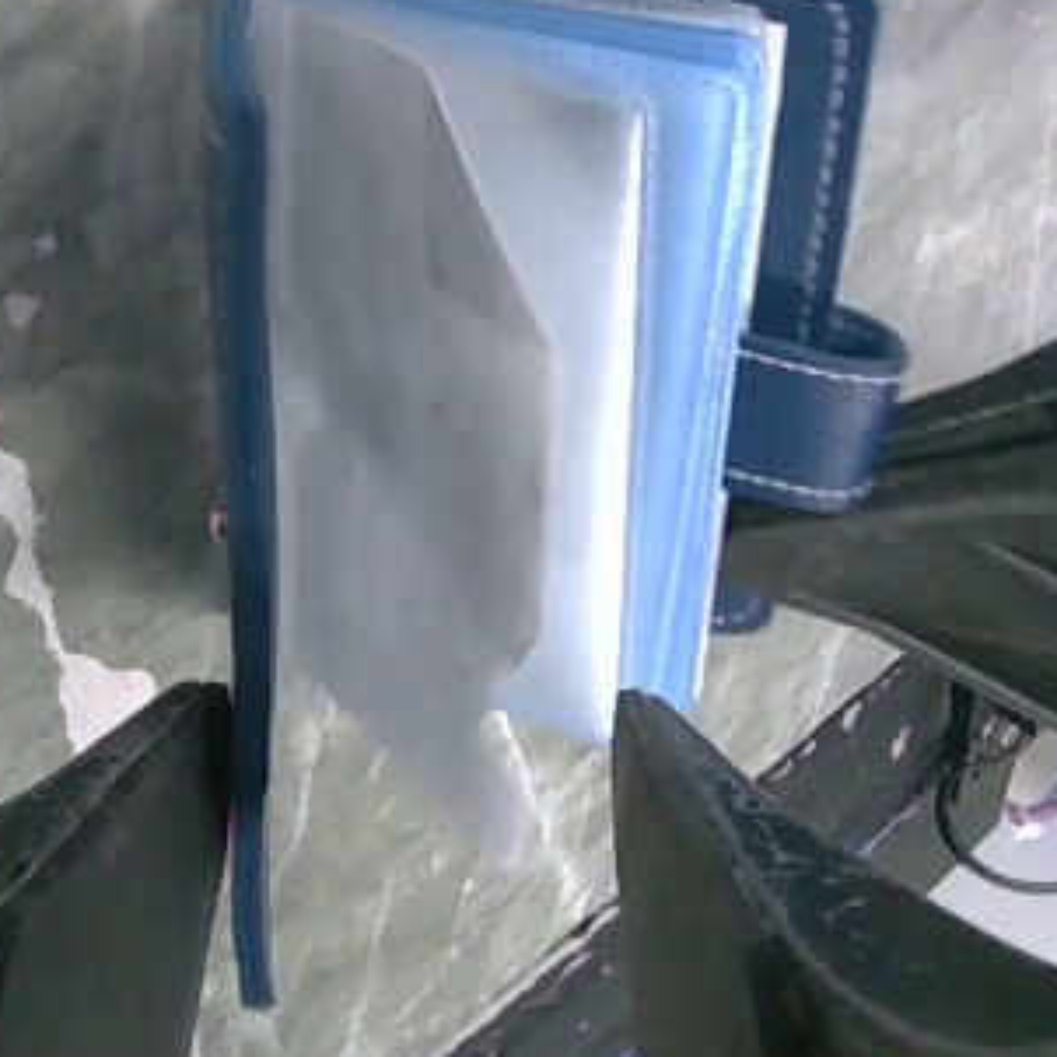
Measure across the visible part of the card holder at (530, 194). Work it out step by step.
Physical span ~ 7.9 cm
Opposite edges: (226, 462), (880, 439)
Span in the image = sqrt((880 - 226)**2 + (462 - 439)**2) = 654 px
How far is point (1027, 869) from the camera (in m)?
0.552
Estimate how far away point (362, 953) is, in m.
0.276
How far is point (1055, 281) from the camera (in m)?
0.385
